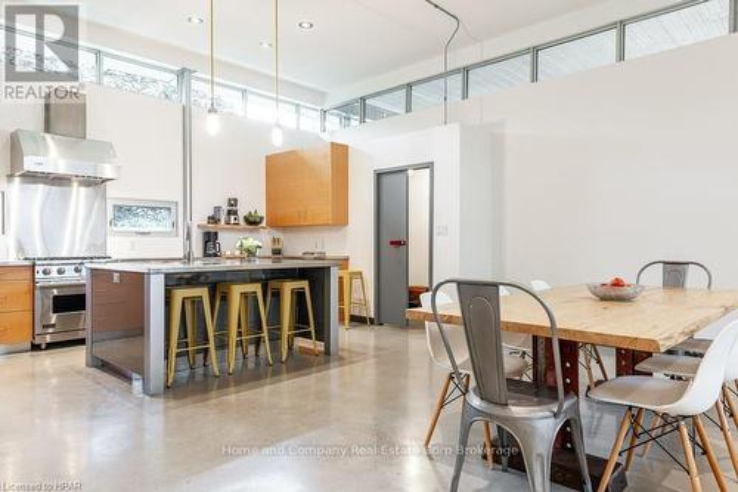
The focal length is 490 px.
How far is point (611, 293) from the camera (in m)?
2.717
